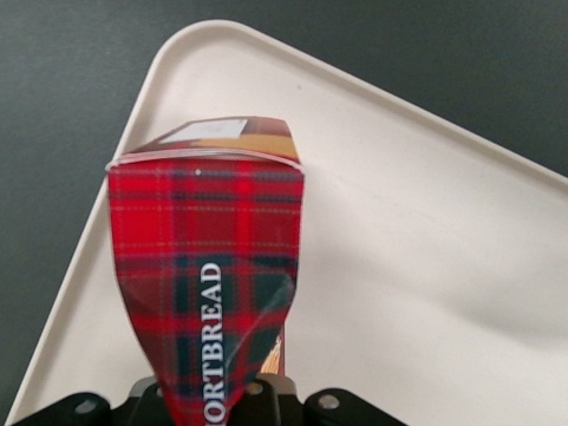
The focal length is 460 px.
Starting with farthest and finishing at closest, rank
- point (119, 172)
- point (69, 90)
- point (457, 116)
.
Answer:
point (457, 116) > point (69, 90) > point (119, 172)

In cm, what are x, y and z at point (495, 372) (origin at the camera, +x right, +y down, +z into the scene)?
(11.9, 9.0, 27.0)

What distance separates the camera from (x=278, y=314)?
0.354ft

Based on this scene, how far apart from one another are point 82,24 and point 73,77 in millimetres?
26

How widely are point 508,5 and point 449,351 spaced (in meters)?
0.19

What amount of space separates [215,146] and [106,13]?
152 mm

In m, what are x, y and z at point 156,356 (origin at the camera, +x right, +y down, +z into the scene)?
(-0.029, 0.033, 0.103)

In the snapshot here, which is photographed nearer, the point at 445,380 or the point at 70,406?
the point at 70,406

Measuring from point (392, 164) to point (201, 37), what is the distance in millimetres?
118

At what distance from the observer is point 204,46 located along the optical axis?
0.22 metres

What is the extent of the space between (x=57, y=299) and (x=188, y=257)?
0.15 m

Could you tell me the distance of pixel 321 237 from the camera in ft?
0.80

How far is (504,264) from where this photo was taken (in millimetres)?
262

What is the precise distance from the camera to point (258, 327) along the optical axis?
4.14 inches

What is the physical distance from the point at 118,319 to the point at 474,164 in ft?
0.67

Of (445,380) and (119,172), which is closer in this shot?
(119,172)

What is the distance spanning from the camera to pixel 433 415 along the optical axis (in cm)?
26.7

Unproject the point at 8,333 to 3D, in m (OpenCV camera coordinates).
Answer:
(-0.141, 0.062, 0.226)

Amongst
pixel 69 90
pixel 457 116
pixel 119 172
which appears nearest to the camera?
pixel 119 172

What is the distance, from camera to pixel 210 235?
0.10m

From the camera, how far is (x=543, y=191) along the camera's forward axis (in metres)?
0.26

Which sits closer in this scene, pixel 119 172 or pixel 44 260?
pixel 119 172

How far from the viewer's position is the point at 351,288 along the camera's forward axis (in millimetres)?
250
